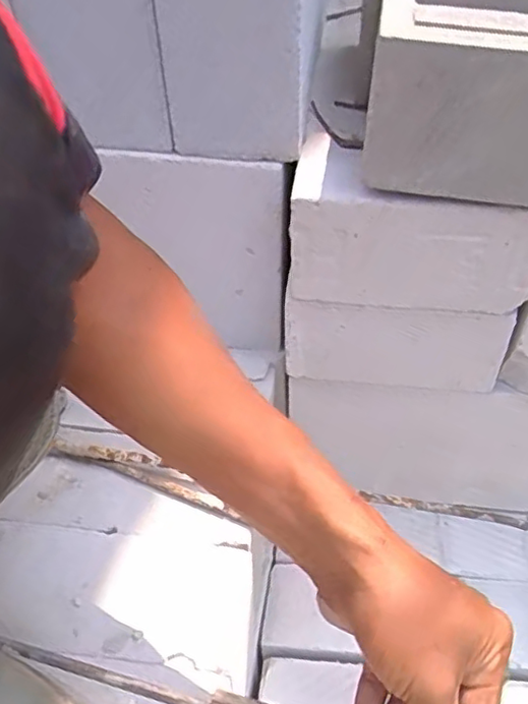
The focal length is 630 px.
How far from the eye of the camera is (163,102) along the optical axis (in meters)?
0.482

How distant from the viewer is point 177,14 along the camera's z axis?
441mm

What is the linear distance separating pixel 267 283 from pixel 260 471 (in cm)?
29.6

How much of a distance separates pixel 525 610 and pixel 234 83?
57.3 centimetres

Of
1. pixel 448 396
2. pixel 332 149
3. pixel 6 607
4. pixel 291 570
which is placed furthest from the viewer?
pixel 291 570

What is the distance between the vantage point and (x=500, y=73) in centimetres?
38.6

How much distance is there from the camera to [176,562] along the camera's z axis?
1.567 feet

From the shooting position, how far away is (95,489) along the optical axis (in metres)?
0.529

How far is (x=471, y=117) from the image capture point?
0.410 metres

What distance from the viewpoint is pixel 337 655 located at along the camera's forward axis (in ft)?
1.983

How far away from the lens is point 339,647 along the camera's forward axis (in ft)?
1.985

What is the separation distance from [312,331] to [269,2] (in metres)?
0.247

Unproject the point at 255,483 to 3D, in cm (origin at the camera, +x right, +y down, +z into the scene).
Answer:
(-0.4, 6.6, 30.7)

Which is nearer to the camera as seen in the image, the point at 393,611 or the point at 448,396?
the point at 393,611

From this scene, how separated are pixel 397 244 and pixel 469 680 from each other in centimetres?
31.2

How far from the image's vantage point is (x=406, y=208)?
1.523ft

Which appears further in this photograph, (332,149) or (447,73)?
(332,149)

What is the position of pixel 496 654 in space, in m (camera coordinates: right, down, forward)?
(0.117, 0.152, 0.295)

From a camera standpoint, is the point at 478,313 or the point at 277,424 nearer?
the point at 277,424

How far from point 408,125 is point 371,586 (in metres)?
0.296

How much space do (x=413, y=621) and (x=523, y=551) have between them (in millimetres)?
471

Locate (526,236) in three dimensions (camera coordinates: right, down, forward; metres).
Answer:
(0.195, -0.084, 0.464)

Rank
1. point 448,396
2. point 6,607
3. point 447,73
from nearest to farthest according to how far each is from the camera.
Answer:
point 447,73 → point 6,607 → point 448,396
